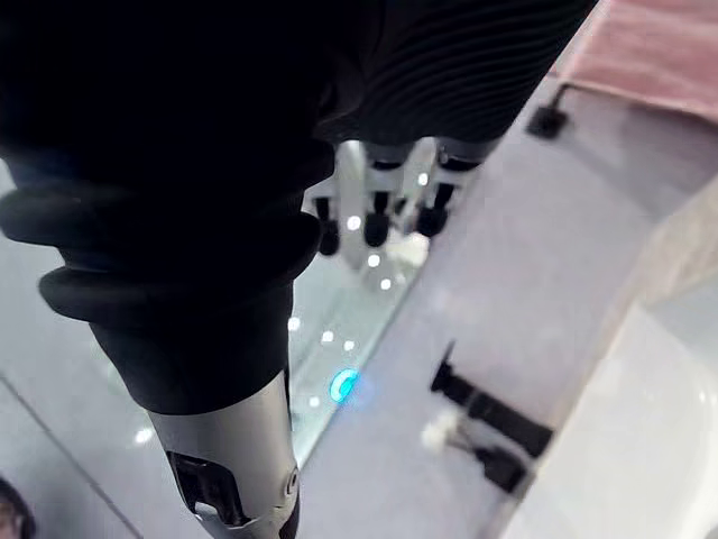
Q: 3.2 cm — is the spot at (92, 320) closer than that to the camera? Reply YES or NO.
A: NO
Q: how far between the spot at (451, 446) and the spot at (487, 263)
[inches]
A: Best guess: 12.7 in.
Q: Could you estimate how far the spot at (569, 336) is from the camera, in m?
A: It's 0.539 m away.
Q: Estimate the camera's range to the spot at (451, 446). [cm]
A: About 57.2 cm from the camera.
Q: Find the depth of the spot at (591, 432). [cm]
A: It's 41.2 cm away.
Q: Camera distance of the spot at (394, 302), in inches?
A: The spot at (394, 302) sits about 26.4 in away.
